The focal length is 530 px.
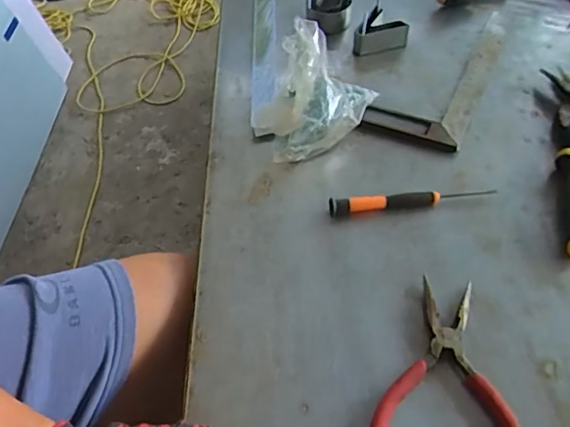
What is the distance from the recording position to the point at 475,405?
36.4 centimetres

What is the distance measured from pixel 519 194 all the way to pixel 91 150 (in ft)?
4.726

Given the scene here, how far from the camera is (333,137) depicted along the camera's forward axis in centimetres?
50.3

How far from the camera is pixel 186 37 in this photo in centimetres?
208.2

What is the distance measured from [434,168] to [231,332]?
246 millimetres

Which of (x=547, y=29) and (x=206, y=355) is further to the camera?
(x=547, y=29)

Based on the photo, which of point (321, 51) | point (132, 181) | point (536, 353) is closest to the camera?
point (536, 353)

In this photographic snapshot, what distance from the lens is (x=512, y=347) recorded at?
388 mm

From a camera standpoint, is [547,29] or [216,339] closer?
[216,339]

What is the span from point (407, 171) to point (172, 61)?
152.8 cm

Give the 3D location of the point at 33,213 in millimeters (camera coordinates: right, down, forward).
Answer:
(-701, 1, 1482)

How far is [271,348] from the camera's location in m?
0.402

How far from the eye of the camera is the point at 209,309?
42.4 cm

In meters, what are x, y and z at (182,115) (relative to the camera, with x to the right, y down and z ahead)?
(-0.337, -0.324, 1.753)

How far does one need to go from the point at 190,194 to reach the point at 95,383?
1151 millimetres

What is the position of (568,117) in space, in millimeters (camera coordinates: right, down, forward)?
(276, -93, 517)

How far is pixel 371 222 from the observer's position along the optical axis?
1.529 ft

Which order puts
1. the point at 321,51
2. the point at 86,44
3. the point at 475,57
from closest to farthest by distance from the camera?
the point at 321,51, the point at 475,57, the point at 86,44

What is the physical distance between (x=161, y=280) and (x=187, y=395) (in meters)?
0.115

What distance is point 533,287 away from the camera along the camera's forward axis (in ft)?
1.378

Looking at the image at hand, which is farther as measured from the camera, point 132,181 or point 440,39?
point 132,181

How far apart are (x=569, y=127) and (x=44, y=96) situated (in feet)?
5.015

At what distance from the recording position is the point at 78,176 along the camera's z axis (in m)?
1.524
